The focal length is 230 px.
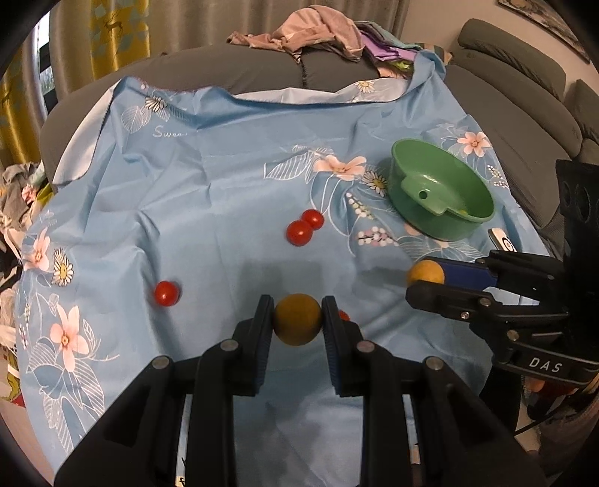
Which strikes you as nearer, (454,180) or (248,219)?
(248,219)

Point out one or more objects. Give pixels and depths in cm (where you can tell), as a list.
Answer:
- round mustard-yellow fruit [297, 324]: 10.1 cm
- single red tomato [165, 293]: 20.4 cm
- blue floral cloth [224, 187]: 30.1 cm
- grey sofa cushions [524, 97]

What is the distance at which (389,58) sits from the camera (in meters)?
0.497

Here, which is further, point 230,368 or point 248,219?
point 248,219

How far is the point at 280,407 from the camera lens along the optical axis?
0.507 feet

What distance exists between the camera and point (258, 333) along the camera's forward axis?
8.5 cm

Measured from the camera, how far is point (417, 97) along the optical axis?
0.565 metres

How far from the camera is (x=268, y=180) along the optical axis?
327mm

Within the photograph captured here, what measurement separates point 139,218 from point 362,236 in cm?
28.7

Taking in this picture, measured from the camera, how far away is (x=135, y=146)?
36.1cm

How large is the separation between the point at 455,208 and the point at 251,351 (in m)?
0.440

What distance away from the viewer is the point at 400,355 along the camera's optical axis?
0.201 meters

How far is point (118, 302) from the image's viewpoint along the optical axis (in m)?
0.200

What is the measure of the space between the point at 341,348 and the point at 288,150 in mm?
398

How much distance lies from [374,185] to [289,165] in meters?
0.149

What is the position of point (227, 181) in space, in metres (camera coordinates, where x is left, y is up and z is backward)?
(0.102, 0.088, -0.302)

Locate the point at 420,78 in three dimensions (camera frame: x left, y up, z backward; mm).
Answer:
(-375, 517, -500)

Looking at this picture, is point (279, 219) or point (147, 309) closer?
point (147, 309)
